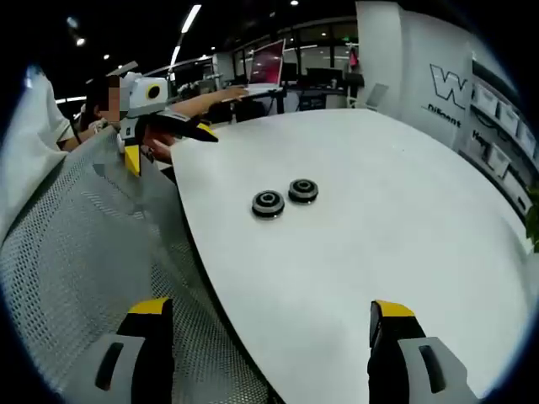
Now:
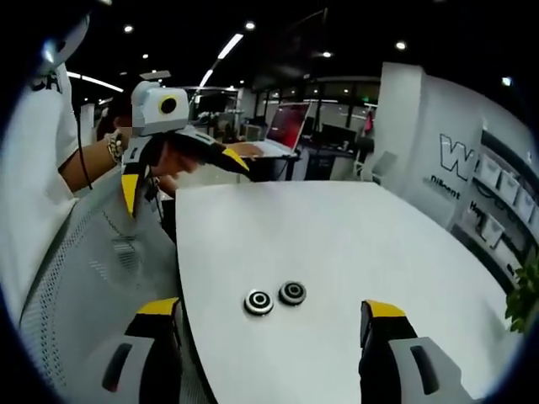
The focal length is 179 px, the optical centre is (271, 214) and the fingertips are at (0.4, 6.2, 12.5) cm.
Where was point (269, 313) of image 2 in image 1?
[280, 213]
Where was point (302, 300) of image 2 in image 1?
[315, 194]
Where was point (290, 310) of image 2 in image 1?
[303, 208]
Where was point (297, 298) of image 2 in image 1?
[308, 192]
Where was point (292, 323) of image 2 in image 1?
[305, 222]
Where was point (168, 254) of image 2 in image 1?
[168, 195]
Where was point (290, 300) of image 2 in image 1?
[302, 196]
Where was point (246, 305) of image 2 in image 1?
[254, 207]
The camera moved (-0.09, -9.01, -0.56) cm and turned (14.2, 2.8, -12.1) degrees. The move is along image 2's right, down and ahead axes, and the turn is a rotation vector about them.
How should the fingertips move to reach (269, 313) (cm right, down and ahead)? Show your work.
Match in image 1: (280, 213)
Lens distortion: too large to triangulate
Estimated depth ≈ 24.2 cm
Right of the camera ≈ -0.3 cm
Down from the camera ≈ 15.2 cm
Offset = (right, down, depth) − fingertips = (-0.3, 15.2, 24.2) − (0.4, 6.2, 12.5) = (-0.7, 9.0, 11.7) cm
Between the fingers? no
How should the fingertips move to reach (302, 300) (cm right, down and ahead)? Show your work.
Match in image 1: (315, 194)
Lens distortion: too large to triangulate
Estimated depth ≈ 25.5 cm
Right of the camera ≈ 4.8 cm
Down from the camera ≈ 13.5 cm
Offset = (right, down, depth) − fingertips = (4.8, 13.5, 25.5) − (0.4, 6.2, 12.5) = (4.4, 7.3, 13.0) cm
Between the fingers? no
